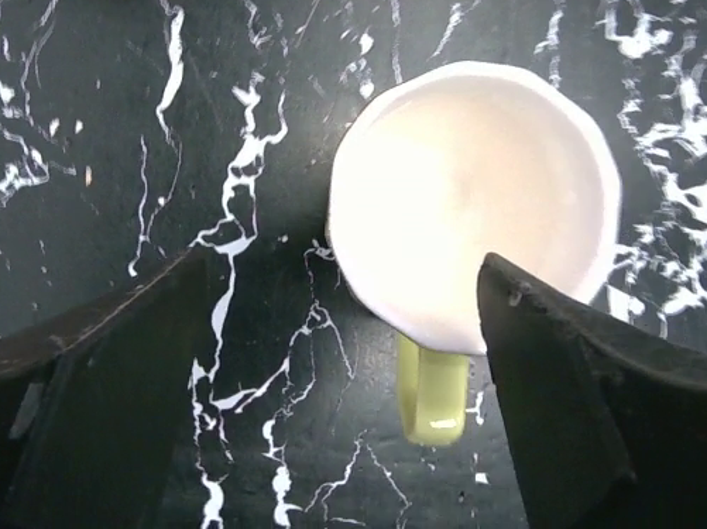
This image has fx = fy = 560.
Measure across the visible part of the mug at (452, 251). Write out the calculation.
Physical span ~ 8.0 cm
Endpoints: (353, 291), (619, 186)
Apparent span = sqrt((619 - 353)**2 + (291 - 186)**2) = 286 px
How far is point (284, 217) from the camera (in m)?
0.266
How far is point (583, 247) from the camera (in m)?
0.158
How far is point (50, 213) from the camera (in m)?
0.263
